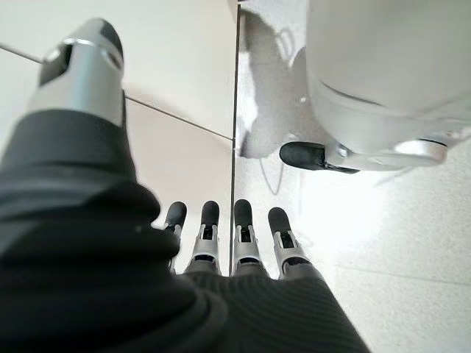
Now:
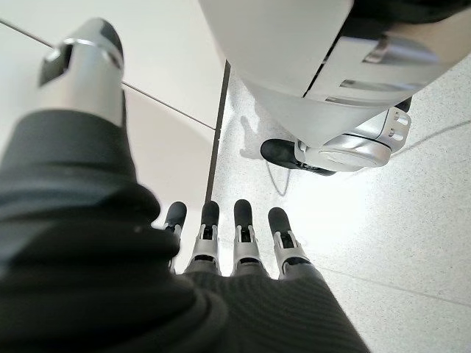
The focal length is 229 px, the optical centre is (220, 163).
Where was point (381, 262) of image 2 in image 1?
[421, 257]
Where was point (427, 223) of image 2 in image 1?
[463, 211]
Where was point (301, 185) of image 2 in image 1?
[326, 186]
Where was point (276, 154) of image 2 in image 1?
[297, 157]
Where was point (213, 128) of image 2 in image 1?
[230, 138]
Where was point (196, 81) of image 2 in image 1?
[212, 93]
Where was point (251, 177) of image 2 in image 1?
[273, 183]
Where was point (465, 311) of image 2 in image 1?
out of view
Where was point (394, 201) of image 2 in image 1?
[427, 191]
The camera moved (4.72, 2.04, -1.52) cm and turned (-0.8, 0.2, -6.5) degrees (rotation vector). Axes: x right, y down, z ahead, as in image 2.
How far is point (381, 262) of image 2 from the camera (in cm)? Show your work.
In image 1: (421, 257)
Lens distortion: too large to triangulate
Depth ≈ 55.0 cm
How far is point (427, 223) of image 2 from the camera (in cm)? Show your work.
In image 1: (463, 211)
Lens distortion: too large to triangulate
Depth ≈ 53.4 cm
